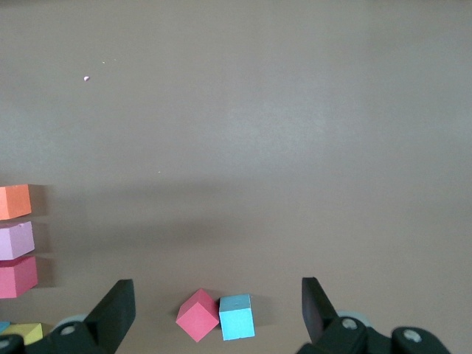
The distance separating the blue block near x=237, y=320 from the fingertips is 43.9 centimetres.
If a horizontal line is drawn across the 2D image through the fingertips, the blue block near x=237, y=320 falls below it.
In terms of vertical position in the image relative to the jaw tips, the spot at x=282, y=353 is further down.
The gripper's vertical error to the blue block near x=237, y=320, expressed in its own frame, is 25.7 centimetres down.
